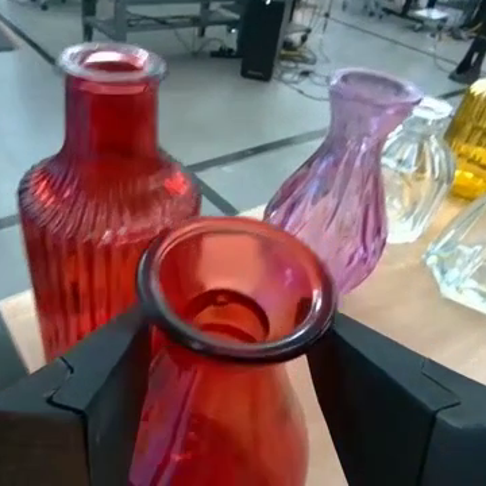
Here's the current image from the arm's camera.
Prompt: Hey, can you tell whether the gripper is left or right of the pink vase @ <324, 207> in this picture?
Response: left

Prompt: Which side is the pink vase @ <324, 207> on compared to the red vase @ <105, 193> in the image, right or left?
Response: right

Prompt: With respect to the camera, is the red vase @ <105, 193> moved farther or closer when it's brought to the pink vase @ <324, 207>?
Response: farther

